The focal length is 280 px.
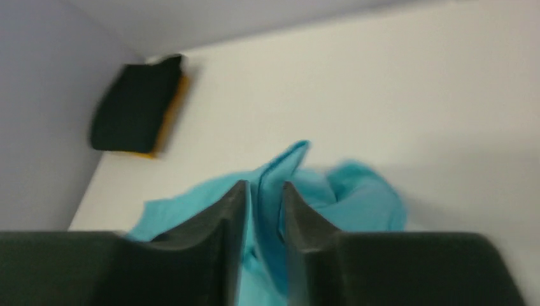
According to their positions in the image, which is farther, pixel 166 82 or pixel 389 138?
pixel 166 82

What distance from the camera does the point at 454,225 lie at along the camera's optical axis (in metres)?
0.275

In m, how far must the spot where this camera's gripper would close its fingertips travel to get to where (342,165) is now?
0.235

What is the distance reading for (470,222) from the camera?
0.269m

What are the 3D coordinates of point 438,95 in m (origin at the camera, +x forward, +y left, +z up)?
(0.333, -0.198, 0.068)

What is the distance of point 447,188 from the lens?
11.44 inches

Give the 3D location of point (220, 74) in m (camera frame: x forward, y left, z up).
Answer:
(0.595, 0.119, 0.165)

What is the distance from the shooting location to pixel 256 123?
0.479m

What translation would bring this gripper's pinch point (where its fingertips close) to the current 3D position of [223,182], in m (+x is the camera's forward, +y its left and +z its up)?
(0.303, 0.079, -0.032)

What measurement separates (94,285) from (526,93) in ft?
1.276

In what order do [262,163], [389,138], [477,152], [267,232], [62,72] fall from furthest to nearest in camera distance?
[62,72], [262,163], [389,138], [477,152], [267,232]

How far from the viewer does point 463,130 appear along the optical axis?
30.4cm

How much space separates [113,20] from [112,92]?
0.186 meters

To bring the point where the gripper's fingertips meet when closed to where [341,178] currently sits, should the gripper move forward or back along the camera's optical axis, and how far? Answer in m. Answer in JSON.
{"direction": "forward", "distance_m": 0.198}

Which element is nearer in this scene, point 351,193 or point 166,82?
point 351,193

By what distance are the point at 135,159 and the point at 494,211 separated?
2.179 feet

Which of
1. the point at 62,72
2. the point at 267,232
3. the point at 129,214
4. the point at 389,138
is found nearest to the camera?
the point at 267,232

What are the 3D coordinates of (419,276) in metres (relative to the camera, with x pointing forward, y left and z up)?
(0.030, -0.016, -0.014)

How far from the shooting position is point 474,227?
0.873 ft

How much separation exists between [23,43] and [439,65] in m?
0.848

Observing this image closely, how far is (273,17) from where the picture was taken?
1.699 ft

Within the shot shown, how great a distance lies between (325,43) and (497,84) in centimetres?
25.4

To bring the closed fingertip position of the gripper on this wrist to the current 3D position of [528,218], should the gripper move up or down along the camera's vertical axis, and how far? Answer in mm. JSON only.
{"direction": "down", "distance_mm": 42}

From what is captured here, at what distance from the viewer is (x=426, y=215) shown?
0.957 ft

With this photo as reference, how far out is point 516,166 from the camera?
26.7 cm

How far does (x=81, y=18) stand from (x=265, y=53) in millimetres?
541

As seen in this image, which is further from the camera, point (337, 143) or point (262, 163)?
point (262, 163)
